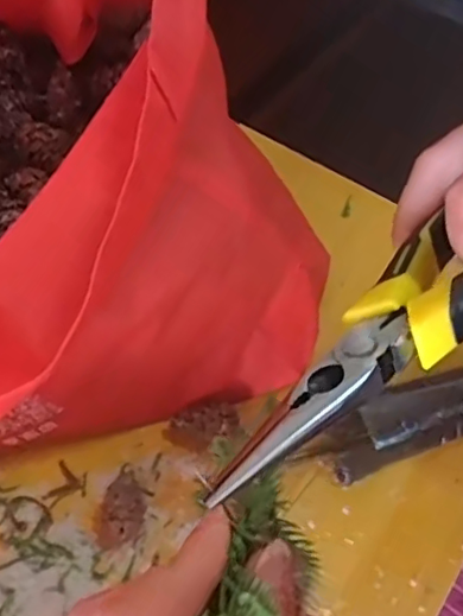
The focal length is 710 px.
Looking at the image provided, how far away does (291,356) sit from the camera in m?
0.41

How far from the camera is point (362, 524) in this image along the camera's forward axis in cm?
37.8

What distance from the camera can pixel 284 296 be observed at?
39.4cm

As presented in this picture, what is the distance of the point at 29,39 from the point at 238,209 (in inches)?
8.32

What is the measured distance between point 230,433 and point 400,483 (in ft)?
0.32

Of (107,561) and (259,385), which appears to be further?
(259,385)

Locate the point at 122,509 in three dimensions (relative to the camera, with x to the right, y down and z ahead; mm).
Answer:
(-53, 100, 361)

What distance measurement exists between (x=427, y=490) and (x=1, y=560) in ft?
0.74

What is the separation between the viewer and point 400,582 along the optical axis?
1.178 feet

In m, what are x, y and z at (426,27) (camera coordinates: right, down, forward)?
(0.180, -0.259, 0.629)

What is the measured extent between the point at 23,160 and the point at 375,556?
0.30m

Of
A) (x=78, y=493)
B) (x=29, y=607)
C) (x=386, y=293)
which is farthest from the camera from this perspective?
(x=78, y=493)

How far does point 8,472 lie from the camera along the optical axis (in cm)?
39.5

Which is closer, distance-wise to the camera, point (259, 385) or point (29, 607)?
point (29, 607)

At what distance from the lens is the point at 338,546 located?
1.211 ft

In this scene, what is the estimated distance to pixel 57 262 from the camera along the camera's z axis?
0.31m

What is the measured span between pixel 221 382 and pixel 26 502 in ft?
0.39

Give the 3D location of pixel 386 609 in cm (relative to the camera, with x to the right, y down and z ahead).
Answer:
(7.7, 14.9, 35.2)

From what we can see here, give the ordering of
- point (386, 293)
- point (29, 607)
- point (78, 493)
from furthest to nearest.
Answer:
point (78, 493) > point (29, 607) > point (386, 293)

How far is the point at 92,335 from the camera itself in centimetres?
32.7

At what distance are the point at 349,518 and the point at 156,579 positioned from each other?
0.771 feet

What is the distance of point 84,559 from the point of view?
0.37 meters
